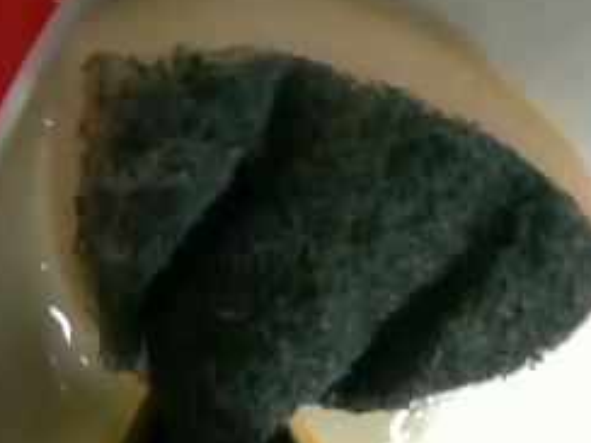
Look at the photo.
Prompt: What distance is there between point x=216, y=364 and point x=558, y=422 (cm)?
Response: 7.6

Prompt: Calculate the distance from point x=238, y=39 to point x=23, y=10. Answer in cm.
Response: 2.3

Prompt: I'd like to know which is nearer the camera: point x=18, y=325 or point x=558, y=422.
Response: point x=18, y=325

